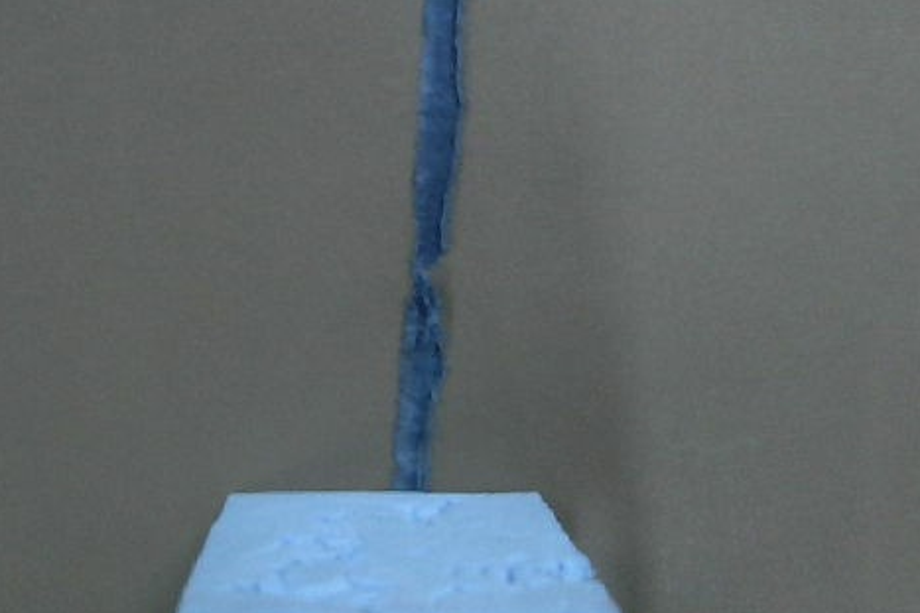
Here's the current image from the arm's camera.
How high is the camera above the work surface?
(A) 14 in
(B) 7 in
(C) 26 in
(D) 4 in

B

